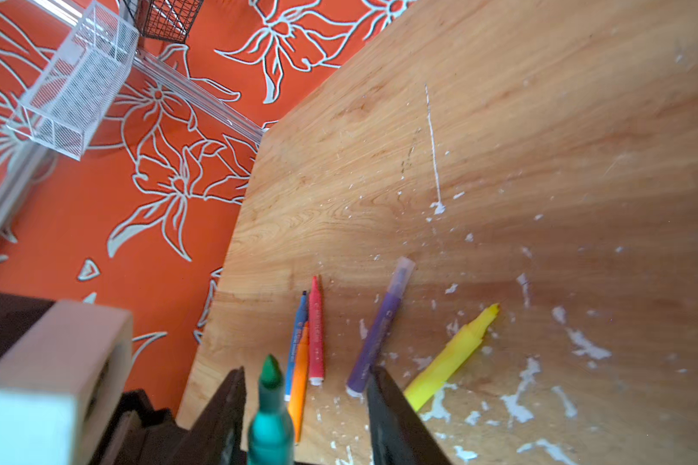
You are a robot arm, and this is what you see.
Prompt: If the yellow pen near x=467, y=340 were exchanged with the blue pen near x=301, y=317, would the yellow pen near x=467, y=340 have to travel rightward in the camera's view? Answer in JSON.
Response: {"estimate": "no"}

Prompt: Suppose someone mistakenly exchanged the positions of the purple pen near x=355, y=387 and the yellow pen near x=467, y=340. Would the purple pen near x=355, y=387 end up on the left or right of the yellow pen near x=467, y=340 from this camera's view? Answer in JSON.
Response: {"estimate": "right"}

